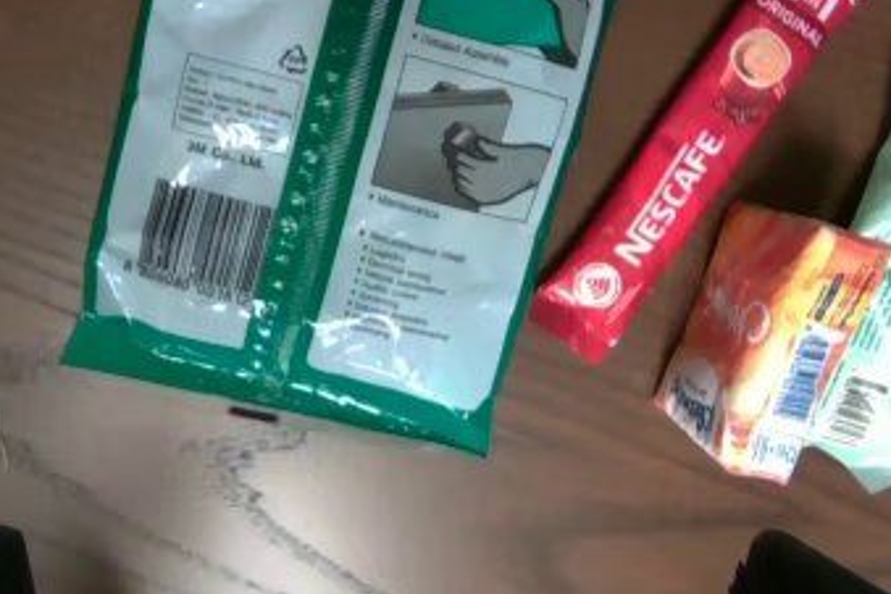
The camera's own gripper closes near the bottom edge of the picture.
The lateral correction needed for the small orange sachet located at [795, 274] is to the right.
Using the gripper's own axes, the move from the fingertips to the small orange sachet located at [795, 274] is 0.114 m to the right, 0.030 m down and 0.138 m forward.
